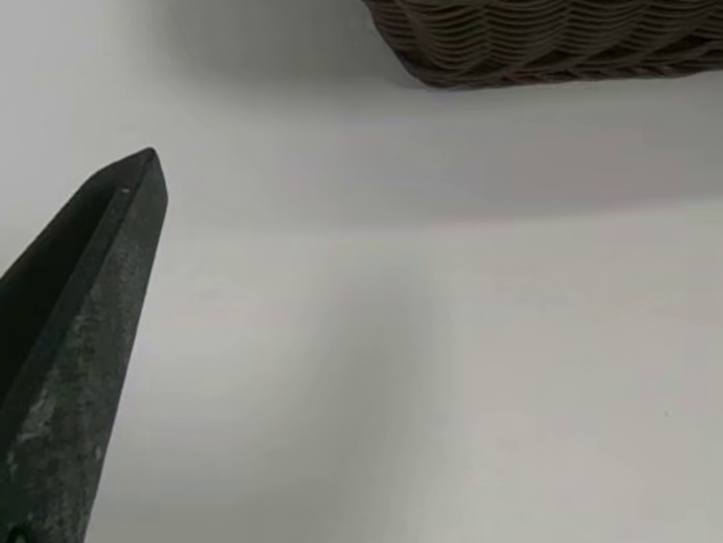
Operator: Estimate depth: point x=216, y=479. Report lengths in cm.
Robot: 23.9 centimetres
Operator: Which of point x=209, y=471 or point x=604, y=101 is the shorter distance from the camera?
Robot: point x=209, y=471
Operator: Is it more than 10 centimetres from the camera to point x=246, y=243? True or false?
Robot: true
